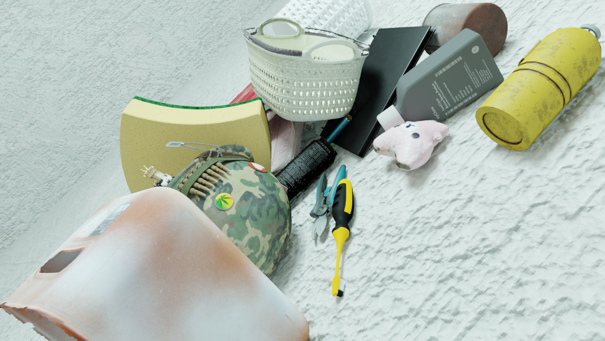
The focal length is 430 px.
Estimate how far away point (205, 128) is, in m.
0.729
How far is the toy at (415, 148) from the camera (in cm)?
59.9
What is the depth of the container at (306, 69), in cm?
77.9
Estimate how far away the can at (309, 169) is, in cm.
74.1
